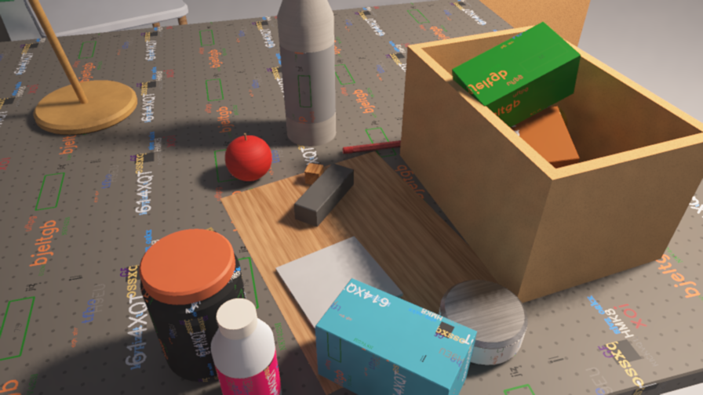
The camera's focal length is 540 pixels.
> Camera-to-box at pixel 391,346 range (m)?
0.453
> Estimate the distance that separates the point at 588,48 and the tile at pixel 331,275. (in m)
2.416
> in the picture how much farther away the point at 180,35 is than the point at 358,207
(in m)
0.429
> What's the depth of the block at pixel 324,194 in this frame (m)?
0.684
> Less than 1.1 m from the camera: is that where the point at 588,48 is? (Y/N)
N
